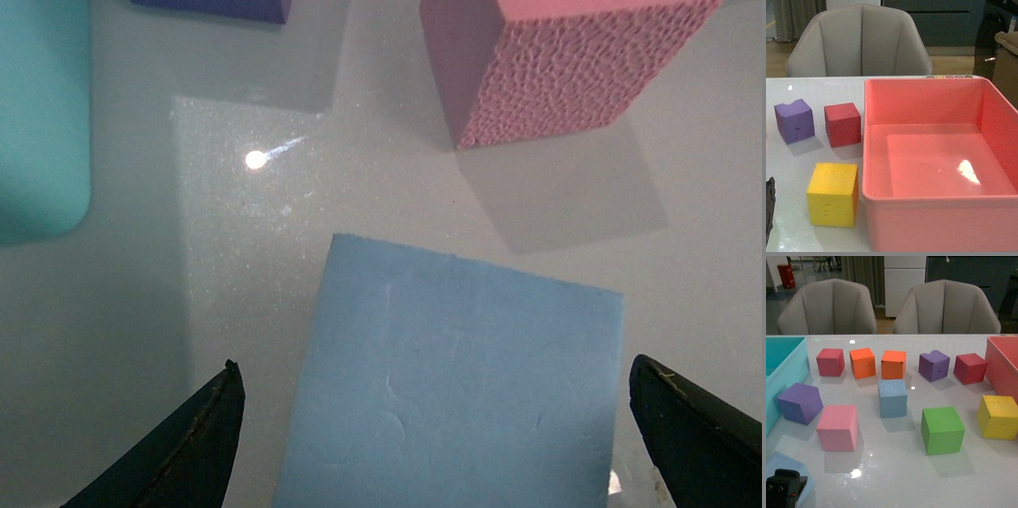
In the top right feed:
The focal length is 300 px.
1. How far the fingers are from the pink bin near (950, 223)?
26 cm.
